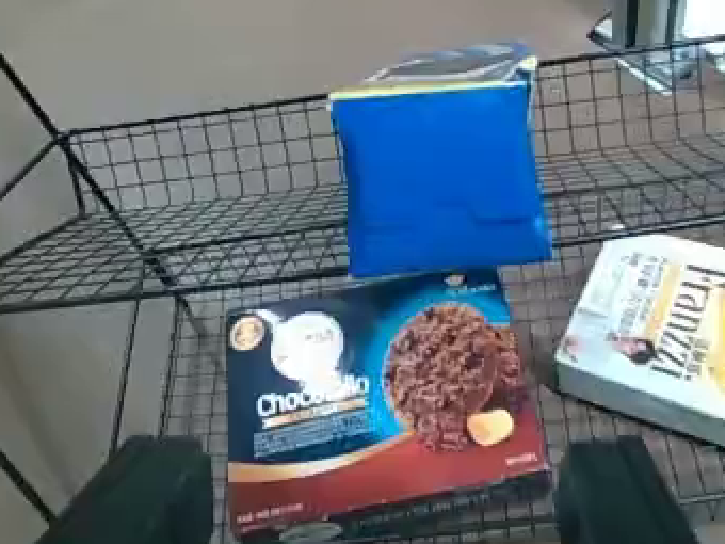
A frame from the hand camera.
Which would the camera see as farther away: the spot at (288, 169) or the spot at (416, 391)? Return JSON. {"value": "spot at (288, 169)"}
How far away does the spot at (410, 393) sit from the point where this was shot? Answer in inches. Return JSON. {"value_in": 16.8}
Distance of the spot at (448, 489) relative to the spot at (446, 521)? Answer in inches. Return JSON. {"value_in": 1.8}
